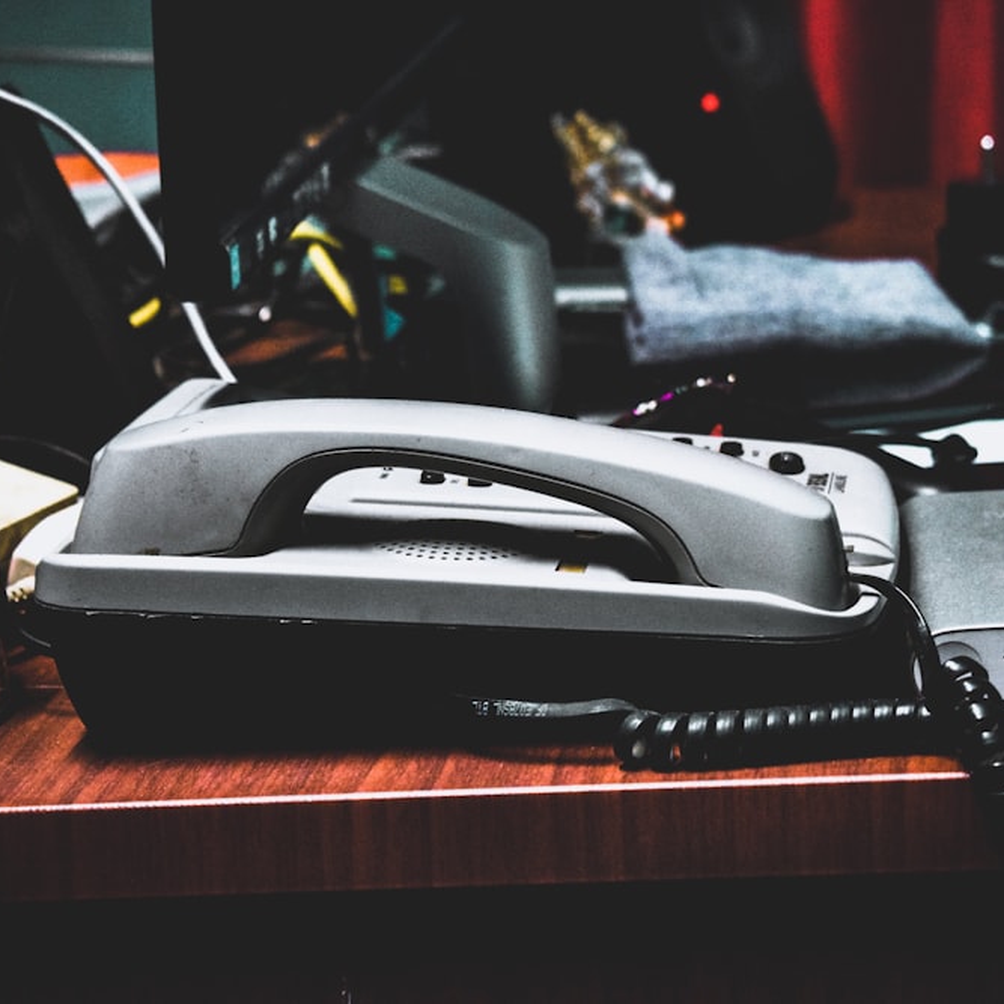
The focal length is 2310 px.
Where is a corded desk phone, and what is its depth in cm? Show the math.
Location: (455, 566)
Edge pixels: (39, 572), (894, 566)
Span in pixels = sqrt((894 - 39)**2 + (572 - 566)**2) = 855 px
Real span ~ 22.1 cm
Distance = focal length * real span / span in pixels = 2310 * 22.1 / 855 = 59.7 cm
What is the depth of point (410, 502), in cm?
63.3
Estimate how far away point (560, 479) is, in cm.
59.7
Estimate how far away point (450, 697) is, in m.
0.596
